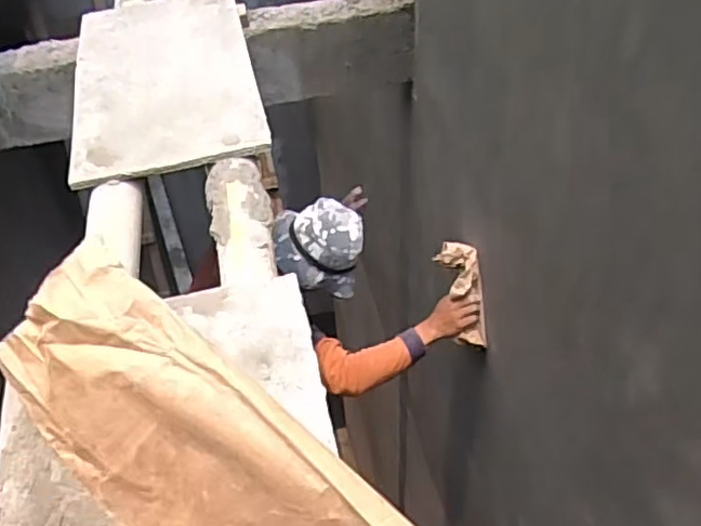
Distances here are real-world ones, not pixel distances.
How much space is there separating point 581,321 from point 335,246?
2.135 feet

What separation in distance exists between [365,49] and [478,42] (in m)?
0.52

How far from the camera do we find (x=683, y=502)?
891 millimetres

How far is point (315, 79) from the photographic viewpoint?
1.77 meters

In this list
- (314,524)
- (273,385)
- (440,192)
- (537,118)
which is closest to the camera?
(314,524)

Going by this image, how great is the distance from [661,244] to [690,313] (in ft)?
0.30

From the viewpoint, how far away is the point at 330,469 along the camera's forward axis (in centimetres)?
29.1

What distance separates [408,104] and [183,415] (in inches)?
69.24

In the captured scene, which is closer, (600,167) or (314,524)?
(314,524)

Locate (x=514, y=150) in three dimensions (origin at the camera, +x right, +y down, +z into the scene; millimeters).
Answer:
(302, -207, 1242)

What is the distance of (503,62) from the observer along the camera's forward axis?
3.950 ft

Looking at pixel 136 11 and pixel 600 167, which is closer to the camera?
pixel 600 167

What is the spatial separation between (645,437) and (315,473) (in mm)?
805

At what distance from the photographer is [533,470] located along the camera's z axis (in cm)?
148.4

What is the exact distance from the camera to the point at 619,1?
2.675ft

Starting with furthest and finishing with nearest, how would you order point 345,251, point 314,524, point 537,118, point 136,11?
point 345,251
point 136,11
point 537,118
point 314,524

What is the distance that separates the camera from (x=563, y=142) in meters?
1.06

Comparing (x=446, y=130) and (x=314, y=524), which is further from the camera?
(x=446, y=130)

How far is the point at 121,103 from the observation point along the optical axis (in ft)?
3.70

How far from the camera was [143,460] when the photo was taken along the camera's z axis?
1.021ft

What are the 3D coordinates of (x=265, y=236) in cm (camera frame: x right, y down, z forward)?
(-11.7, -3.6, 92.1)

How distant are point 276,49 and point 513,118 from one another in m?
0.72

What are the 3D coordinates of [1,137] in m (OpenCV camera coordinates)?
(-0.859, -0.307, 1.638)
